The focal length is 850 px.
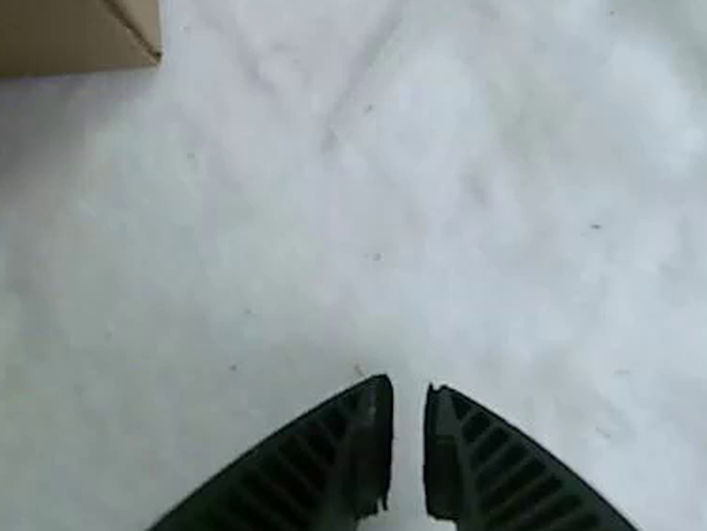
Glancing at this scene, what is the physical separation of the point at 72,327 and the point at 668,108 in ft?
0.410

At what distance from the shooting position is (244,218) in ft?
0.559

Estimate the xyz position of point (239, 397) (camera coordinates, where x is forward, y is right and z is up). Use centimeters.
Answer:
(16.6, -2.2, -2.5)

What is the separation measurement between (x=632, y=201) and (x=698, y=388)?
4.0cm

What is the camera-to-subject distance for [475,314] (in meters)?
0.164

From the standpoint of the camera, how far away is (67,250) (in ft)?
0.564

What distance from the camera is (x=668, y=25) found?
6.75 inches

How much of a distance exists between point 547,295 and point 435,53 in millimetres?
53

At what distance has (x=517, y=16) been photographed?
172mm

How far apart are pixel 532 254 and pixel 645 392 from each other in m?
0.035

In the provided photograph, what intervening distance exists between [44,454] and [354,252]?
69 mm

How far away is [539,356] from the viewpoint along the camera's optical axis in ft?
0.533

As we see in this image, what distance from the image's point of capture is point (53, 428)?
16.6cm

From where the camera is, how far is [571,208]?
0.549 ft

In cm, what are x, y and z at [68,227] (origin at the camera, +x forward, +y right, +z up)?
(17.3, -5.4, 0.7)

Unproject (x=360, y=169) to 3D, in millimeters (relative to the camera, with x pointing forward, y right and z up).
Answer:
(170, 1, 19)

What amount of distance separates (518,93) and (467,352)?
2.08 inches

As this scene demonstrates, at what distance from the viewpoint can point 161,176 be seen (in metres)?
0.173
